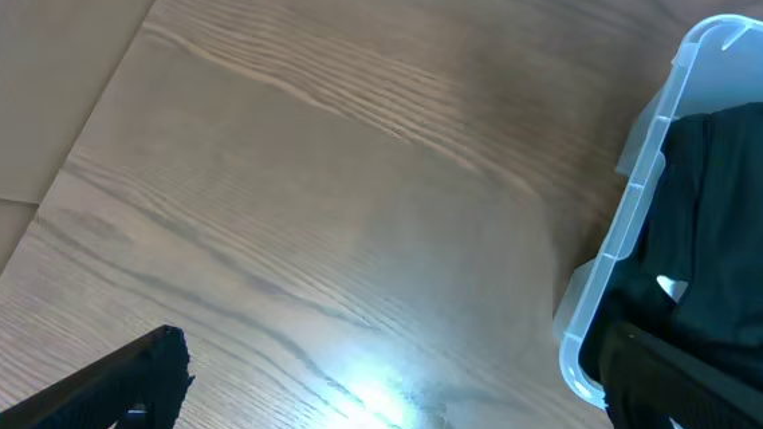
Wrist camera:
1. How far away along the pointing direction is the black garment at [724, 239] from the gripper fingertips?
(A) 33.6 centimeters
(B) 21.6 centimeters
(B) 21.6 centimeters
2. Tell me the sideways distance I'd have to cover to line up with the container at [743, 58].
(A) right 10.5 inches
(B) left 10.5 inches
(A) right 10.5 inches
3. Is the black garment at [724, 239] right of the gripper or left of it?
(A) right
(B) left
(A) right
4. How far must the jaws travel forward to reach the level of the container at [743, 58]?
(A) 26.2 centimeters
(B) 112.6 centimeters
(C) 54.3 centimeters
(A) 26.2 centimeters
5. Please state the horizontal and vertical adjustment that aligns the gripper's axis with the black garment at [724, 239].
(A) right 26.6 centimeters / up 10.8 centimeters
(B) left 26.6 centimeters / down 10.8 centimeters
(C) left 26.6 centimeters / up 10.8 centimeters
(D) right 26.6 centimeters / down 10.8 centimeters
(D) right 26.6 centimeters / down 10.8 centimeters
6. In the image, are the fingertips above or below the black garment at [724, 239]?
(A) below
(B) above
(A) below
